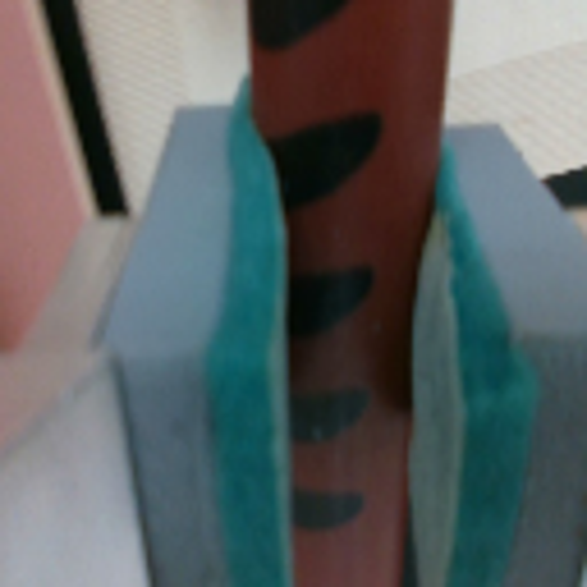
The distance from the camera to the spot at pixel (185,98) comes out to 260 millimeters.
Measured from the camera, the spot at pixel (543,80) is 253 millimeters away.
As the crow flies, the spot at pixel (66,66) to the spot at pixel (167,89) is 43 millimeters.
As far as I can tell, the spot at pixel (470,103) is 256 millimeters from the camera.
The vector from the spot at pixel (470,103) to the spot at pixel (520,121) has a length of 25 millimeters.
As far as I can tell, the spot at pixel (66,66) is 239 millimeters from the camera.
